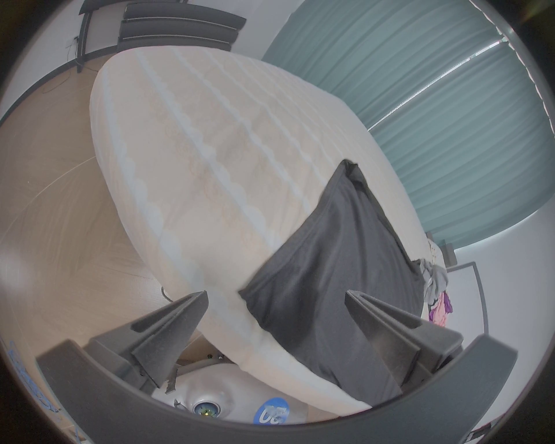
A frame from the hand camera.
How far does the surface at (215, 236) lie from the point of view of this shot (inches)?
Approx. 4.8 in
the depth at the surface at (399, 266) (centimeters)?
Approx. 31.3 cm
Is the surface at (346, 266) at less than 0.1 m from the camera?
No
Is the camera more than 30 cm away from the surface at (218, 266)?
No
